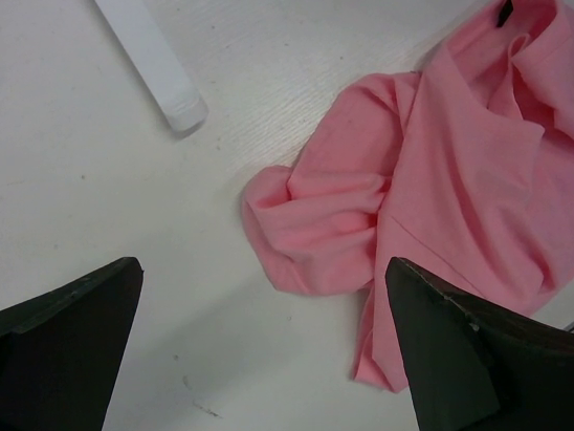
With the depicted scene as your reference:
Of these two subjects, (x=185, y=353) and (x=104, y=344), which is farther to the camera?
(x=185, y=353)

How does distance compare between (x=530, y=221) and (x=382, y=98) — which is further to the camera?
(x=382, y=98)

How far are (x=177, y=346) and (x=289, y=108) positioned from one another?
0.20 metres

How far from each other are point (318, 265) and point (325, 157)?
81 millimetres

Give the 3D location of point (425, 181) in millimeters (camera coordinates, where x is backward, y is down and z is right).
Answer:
(-300, -25, 100)

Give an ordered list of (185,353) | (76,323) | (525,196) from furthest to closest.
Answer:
1. (185,353)
2. (525,196)
3. (76,323)

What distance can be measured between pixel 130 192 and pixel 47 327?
22.7 centimetres

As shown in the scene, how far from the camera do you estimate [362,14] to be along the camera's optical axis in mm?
325

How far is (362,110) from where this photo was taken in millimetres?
316

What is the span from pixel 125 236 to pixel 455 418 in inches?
10.49

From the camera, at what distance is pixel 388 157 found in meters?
0.32

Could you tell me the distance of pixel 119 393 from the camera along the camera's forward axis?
30.8cm

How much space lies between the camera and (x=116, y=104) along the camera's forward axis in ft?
0.99

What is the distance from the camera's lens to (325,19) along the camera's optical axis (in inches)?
12.62

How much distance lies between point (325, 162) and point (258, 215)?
68 millimetres

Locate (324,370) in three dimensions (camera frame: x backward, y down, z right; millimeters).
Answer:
(-328, 124, 29)

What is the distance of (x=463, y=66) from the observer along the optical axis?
324mm

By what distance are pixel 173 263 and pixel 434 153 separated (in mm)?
210

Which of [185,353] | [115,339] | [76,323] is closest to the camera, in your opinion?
[76,323]

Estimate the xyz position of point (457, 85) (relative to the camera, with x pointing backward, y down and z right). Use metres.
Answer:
(-0.295, -0.093, 0.121)

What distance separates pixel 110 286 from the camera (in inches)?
4.89

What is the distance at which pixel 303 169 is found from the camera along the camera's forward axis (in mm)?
304

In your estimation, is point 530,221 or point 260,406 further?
point 260,406
